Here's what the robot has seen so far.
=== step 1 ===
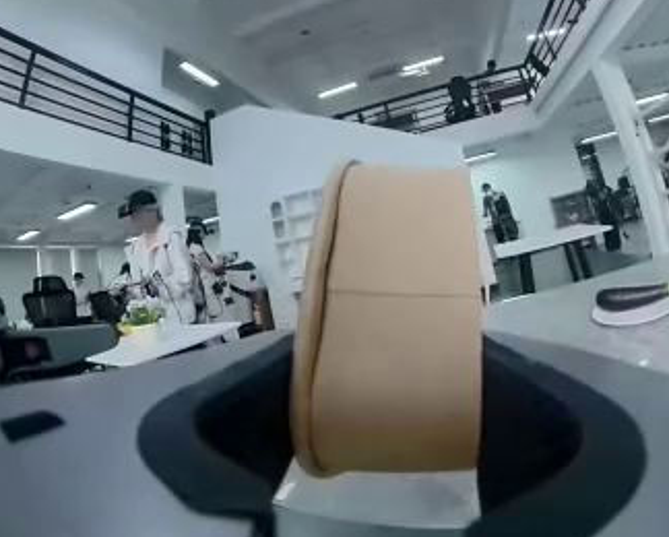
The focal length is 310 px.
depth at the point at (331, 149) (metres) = 4.11
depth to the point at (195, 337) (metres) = 1.27
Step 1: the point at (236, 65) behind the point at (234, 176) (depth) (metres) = 0.87
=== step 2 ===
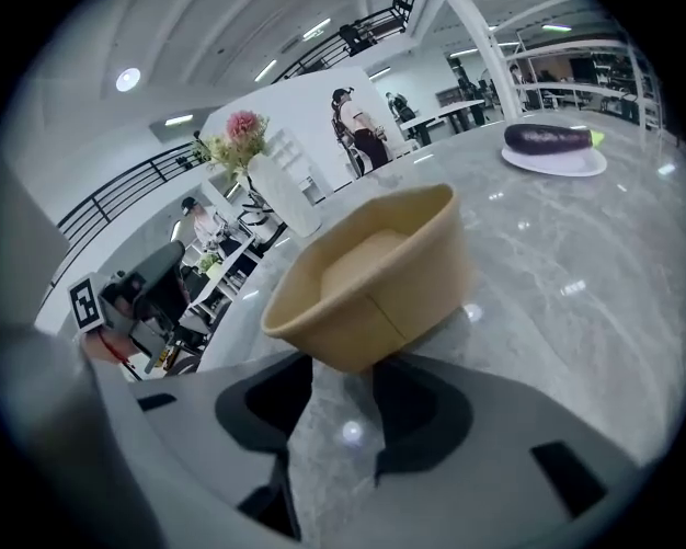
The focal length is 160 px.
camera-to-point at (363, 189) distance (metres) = 0.40
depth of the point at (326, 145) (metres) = 2.82
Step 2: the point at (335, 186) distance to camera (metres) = 3.53
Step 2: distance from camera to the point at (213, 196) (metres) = 3.04
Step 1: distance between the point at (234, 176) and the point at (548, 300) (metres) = 4.74
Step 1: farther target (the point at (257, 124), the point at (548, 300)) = point at (257, 124)
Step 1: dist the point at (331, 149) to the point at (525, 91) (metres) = 3.85
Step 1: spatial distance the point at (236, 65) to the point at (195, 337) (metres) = 6.33
